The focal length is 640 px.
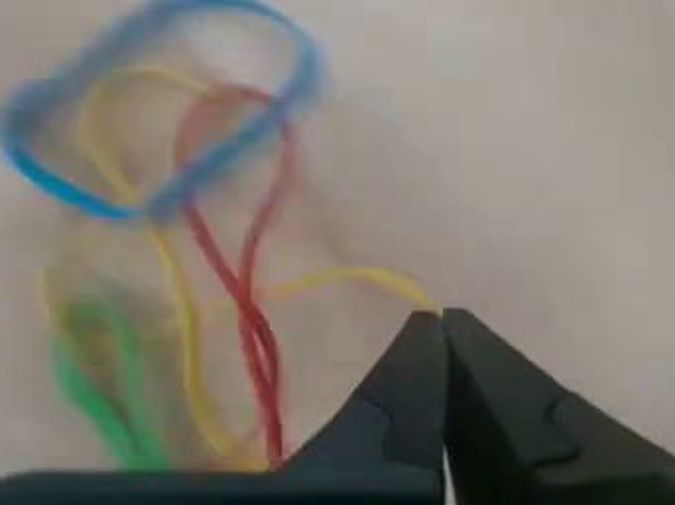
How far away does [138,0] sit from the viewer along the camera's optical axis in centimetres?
13.8

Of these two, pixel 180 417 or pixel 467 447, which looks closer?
pixel 467 447

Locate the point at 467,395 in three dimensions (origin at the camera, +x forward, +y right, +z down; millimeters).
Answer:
(79, 16, 18)

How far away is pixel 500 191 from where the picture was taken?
0.14m

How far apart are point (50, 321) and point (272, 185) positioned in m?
0.06

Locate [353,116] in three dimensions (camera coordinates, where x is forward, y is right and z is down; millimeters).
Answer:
(140, 4, -30)

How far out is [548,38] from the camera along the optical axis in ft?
0.46

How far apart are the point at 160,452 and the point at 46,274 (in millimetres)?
48

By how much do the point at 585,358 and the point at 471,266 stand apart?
0.03 meters

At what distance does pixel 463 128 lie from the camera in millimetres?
141

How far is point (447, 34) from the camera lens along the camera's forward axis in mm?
139

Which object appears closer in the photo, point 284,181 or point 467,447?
point 467,447

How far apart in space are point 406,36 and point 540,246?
0.06 m

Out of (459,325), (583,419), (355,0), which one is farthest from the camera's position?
(355,0)

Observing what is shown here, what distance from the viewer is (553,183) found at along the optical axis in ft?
0.47

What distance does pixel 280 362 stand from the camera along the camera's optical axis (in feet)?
0.48

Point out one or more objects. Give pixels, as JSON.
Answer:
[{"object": "yellow band", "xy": [380, 274]}]

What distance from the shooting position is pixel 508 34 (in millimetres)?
139
